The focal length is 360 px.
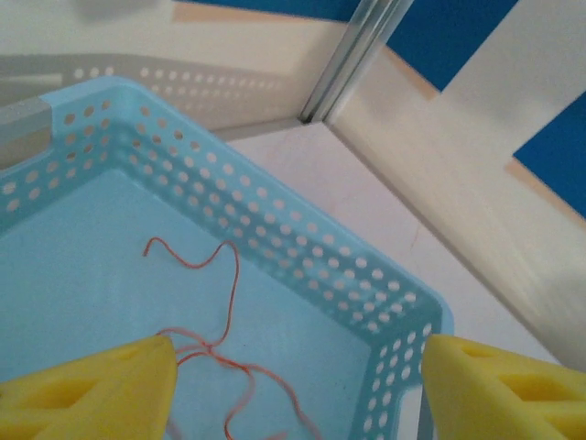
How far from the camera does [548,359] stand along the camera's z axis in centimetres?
41.2

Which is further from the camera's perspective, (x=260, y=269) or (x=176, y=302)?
(x=260, y=269)

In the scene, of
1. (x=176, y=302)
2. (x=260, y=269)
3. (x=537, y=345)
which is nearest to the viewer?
(x=176, y=302)

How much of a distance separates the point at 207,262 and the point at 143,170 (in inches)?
3.65

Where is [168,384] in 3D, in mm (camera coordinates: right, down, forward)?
(-32, 42, 91)

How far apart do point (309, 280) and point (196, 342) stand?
0.103 metres

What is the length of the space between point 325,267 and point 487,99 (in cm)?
28.6

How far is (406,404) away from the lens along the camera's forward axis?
0.286 meters

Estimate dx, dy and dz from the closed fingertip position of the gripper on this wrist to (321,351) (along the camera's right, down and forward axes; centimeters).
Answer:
(2.0, 6.8, 18.6)

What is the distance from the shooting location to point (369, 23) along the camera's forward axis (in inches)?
17.15

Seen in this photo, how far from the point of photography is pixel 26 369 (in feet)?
0.625

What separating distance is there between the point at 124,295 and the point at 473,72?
420 mm

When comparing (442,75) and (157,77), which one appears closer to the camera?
(157,77)

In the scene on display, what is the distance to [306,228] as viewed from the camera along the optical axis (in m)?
0.273

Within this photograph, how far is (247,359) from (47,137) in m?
0.197

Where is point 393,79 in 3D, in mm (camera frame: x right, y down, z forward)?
(129, -182, 465)

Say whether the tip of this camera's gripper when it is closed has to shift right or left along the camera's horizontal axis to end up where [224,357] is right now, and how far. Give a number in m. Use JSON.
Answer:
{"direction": "left", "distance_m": 0.048}

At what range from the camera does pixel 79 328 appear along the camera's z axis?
0.214 metres

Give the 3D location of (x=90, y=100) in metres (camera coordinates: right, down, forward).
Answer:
(-0.133, -0.078, 0.233)

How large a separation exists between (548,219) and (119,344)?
0.440 metres

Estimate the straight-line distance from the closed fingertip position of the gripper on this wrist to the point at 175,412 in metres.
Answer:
0.158

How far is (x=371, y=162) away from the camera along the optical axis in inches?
20.38

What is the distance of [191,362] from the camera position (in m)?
0.231

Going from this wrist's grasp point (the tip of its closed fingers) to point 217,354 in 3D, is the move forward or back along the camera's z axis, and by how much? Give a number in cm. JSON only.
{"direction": "forward", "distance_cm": 14.7}

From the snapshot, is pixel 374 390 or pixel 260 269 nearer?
pixel 374 390

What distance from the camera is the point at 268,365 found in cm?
25.4

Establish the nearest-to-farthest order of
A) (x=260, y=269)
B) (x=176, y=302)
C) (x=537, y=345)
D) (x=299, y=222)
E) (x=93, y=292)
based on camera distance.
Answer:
(x=93, y=292), (x=176, y=302), (x=299, y=222), (x=260, y=269), (x=537, y=345)
